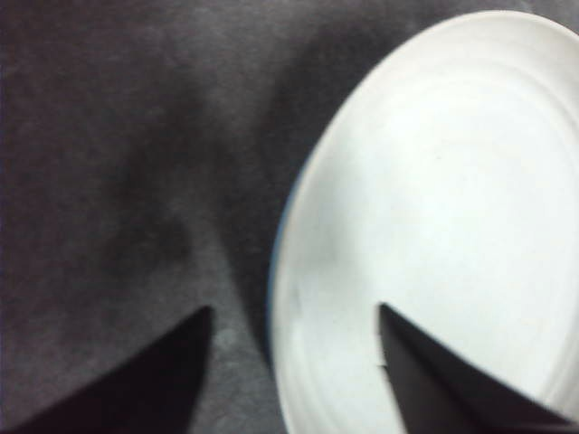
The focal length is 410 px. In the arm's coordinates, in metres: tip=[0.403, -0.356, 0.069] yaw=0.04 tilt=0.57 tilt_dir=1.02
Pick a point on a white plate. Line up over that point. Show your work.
White plate: at (435, 226)
Where the gripper would land: (299, 316)
Gap right in the image ~ 0.054 m
Gap up in the image ~ 0.029 m
Image right, in the arm's axes = (cos(yaw), sin(yaw)) = (cos(0.04), sin(0.04)) = (0.999, 0.040)
Image up, in the arm's axes = (-sin(yaw), cos(yaw)) = (-0.040, 0.999)
Move = gap right * image right + gap up * image up = 0.054 * (0.999, 0.040) + 0.029 * (-0.040, 0.999) = (0.053, 0.031) m
New position = tip + move = (0.403, -0.356) + (0.053, 0.031) = (0.456, -0.325) m
Length of the move = sqrt(0.053**2 + 0.031**2) = 0.061 m
Lined up already (within 0.02 m)? 0.061 >= 0.02, so no
